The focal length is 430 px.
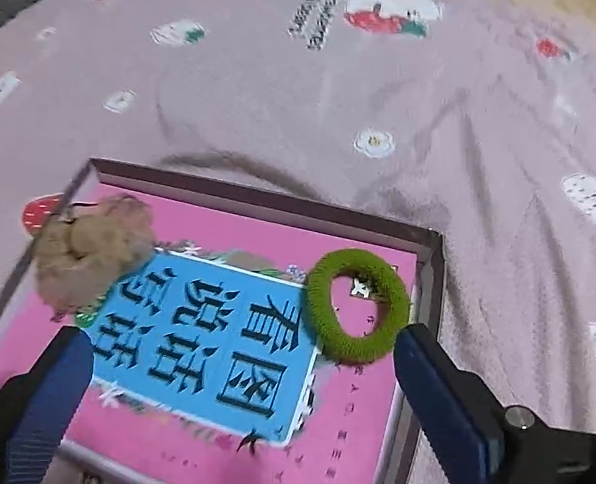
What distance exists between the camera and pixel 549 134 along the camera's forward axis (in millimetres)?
400

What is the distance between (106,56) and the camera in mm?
468

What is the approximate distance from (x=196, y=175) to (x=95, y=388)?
0.182 metres

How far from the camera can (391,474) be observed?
0.230 m

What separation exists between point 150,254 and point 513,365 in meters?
0.282

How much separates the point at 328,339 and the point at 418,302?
2.83 inches

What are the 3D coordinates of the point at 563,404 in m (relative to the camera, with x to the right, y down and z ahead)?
(0.197, 0.120, 0.253)

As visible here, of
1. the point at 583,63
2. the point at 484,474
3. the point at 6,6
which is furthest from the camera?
the point at 6,6

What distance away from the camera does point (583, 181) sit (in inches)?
14.45

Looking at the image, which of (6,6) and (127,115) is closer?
(127,115)

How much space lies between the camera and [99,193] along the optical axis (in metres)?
0.350

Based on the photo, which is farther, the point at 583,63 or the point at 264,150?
the point at 583,63

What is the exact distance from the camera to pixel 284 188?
0.353 metres

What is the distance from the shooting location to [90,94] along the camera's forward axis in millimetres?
427

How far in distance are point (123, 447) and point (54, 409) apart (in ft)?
0.622

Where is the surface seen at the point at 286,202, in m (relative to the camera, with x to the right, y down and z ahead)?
(-0.008, -0.030, 0.327)

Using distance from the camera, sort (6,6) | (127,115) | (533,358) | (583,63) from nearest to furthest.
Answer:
(533,358)
(127,115)
(583,63)
(6,6)

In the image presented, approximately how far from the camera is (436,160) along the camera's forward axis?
37.0 centimetres

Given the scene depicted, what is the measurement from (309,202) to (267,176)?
0.181 feet

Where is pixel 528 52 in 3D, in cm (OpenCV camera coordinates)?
(33.4, -25.5, 49.8)

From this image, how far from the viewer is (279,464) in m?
0.240

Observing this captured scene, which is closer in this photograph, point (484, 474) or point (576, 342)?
point (484, 474)

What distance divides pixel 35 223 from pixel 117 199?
4.20 inches
